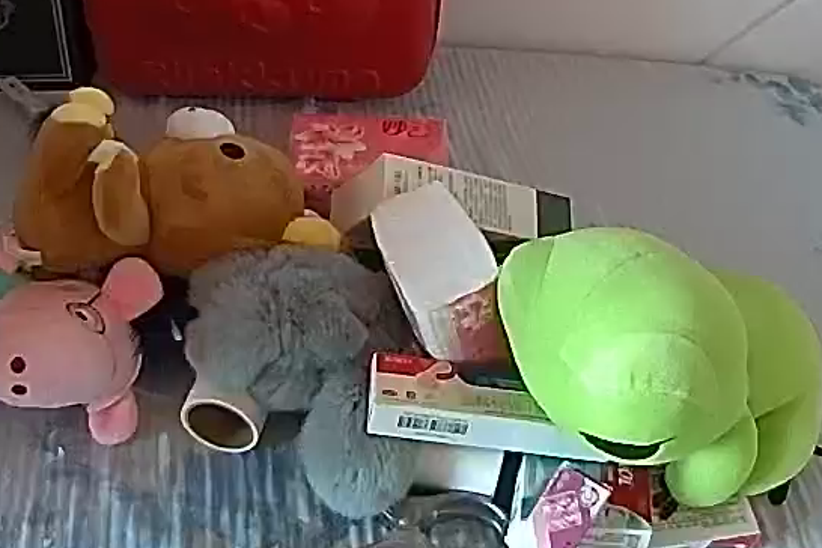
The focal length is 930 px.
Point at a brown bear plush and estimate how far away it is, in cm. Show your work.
Position in the image: (161, 184)
Endpoints: (22, 179), (300, 186)
Span in pixels = sqrt((300 - 22)^2 + (186 - 179)^2) = 278 px
Real span ≈ 16.1 cm
Depth = focal length * real span / span in pixels = 930 * 16.1 / 278 = 53.9 cm
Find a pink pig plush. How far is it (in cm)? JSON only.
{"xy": [41, 334], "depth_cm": 47.1}
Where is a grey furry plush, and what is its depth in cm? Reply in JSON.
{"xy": [297, 350], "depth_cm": 48.6}
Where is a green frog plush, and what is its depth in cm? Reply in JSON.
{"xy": [658, 350], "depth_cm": 36.8}
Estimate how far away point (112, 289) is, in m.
0.53
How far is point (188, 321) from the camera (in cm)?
54.6
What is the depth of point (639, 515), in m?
0.44
